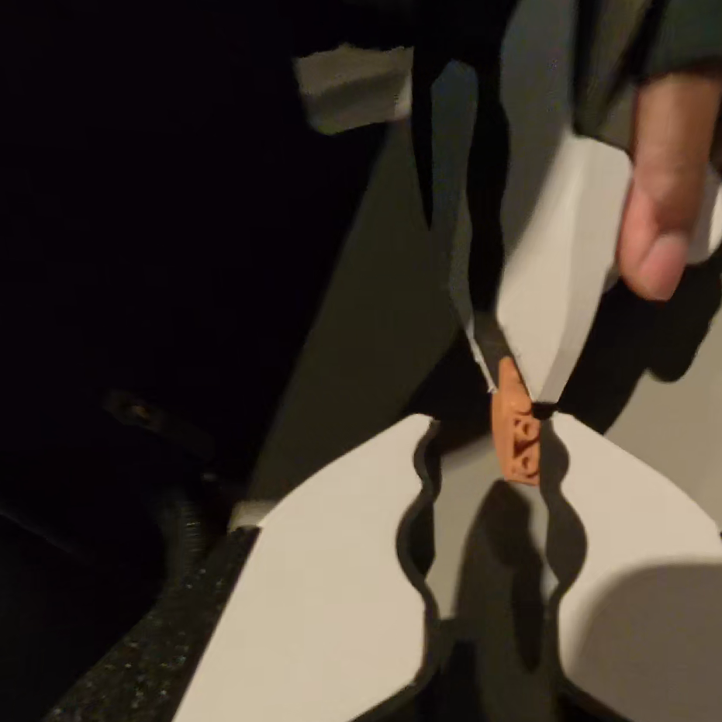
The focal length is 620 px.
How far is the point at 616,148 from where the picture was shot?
125 mm

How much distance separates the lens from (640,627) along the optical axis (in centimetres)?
6.8

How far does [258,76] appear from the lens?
276mm

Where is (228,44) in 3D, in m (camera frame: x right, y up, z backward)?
(-0.040, 0.107, -0.261)

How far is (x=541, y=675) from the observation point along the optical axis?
0.145 m

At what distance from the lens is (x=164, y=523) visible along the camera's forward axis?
226 mm

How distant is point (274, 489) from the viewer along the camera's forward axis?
0.786 feet

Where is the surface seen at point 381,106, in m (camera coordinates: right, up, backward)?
(0.018, 0.129, -0.367)

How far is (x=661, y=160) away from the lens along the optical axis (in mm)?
126

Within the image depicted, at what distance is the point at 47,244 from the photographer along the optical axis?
206 millimetres

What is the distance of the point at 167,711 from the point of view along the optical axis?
0.068 metres
